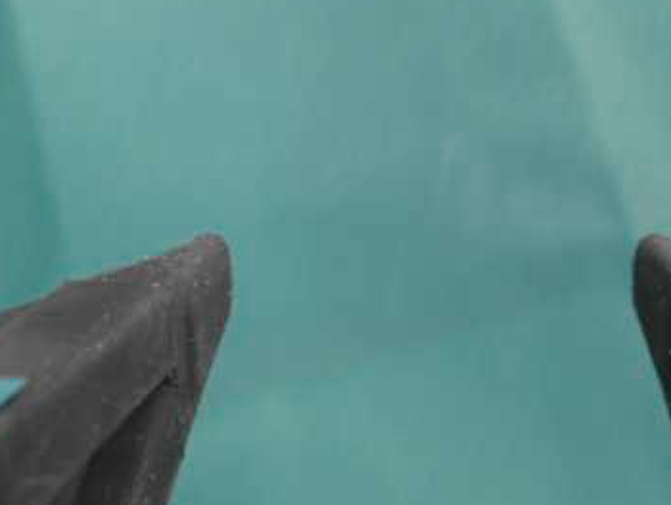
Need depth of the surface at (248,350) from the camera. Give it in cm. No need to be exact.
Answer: About 29 cm from the camera.
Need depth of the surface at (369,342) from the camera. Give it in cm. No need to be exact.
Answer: About 29 cm from the camera.
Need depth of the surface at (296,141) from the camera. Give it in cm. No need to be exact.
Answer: About 30 cm from the camera.
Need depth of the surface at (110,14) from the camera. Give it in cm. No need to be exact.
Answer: About 32 cm from the camera.
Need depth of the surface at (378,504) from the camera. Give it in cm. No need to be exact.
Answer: About 28 cm from the camera.
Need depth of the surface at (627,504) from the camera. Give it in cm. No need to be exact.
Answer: About 27 cm from the camera.
